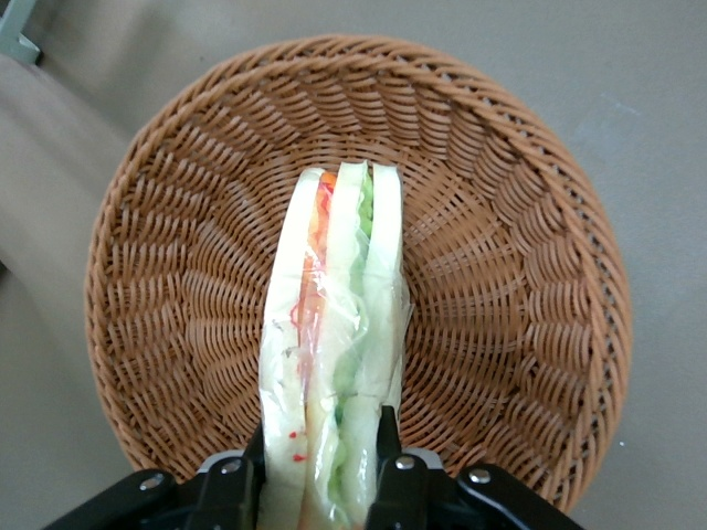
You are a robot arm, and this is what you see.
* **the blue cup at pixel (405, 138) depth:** not in frame
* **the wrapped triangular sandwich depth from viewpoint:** 6 in
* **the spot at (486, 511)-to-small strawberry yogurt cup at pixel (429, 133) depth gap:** no small strawberry yogurt cup in this image
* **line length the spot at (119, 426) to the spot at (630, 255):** 12 in
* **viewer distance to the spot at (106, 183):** 12 in
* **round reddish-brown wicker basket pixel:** (518, 298)
